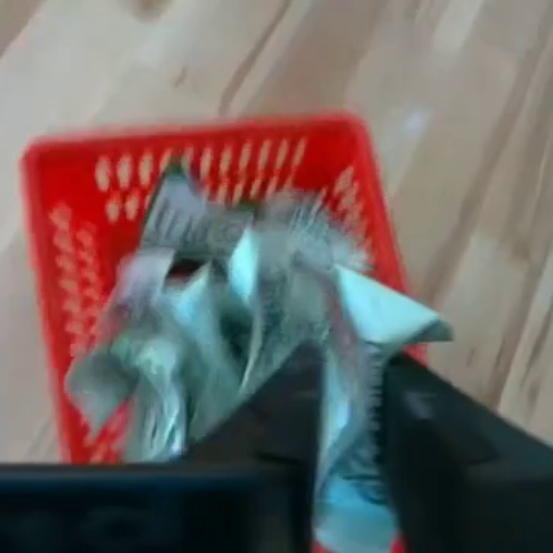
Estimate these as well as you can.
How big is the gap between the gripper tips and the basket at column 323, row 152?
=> ~99 mm.
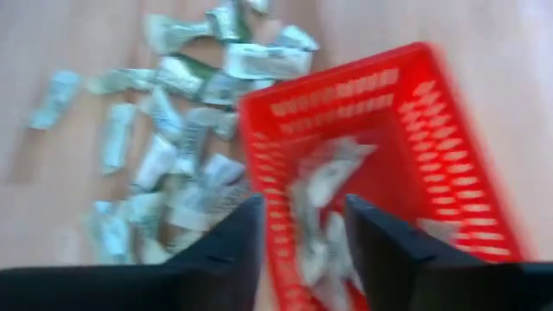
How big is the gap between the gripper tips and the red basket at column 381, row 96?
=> ~108 mm.
